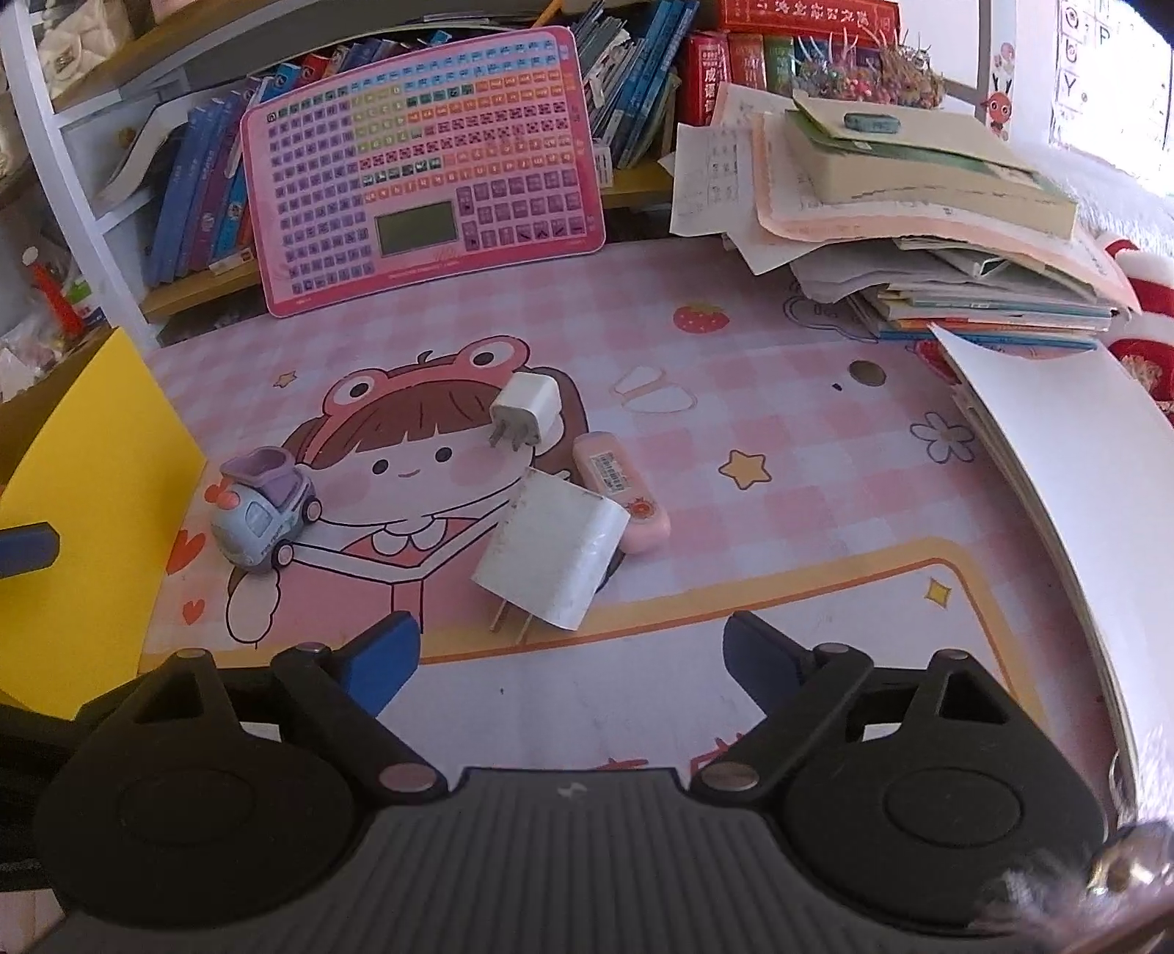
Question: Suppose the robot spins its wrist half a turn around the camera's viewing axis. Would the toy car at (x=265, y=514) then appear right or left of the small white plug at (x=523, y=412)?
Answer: right

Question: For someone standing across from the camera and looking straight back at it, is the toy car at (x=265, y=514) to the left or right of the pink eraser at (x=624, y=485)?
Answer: right

